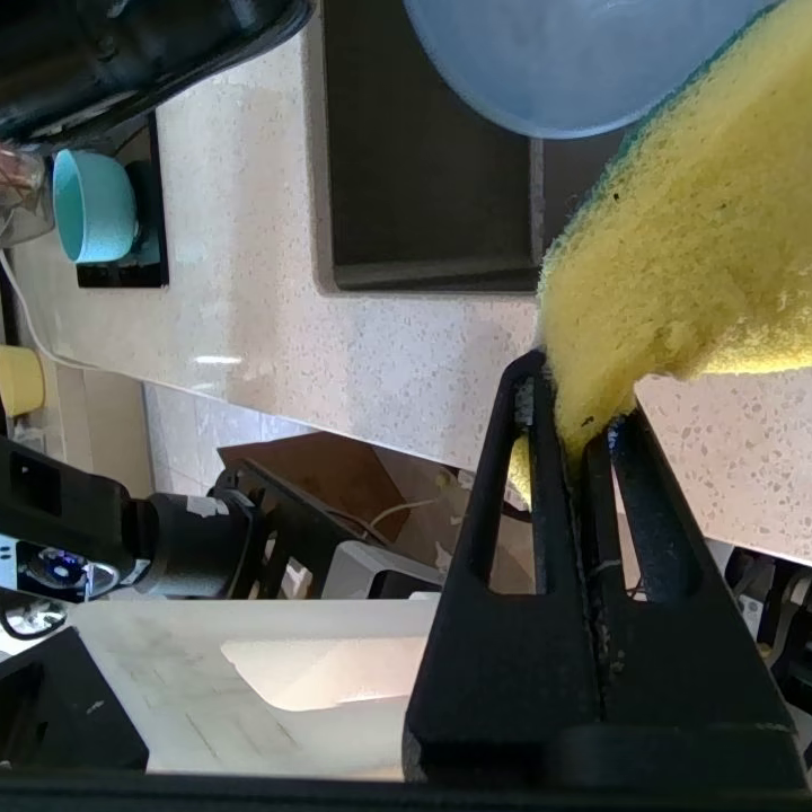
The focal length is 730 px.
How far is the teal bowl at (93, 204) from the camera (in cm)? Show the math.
True span ~ 8.5 cm
Endpoints: (55, 209), (134, 200)
Span in the image = sqrt((134 - 55)**2 + (209 - 200)**2) = 80 px
Distance = focal length * true span / span in the image = 730 * 8.5 / 80 = 77.6 cm
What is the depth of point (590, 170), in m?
0.60
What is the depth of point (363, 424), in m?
0.50
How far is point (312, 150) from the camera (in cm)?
51.8
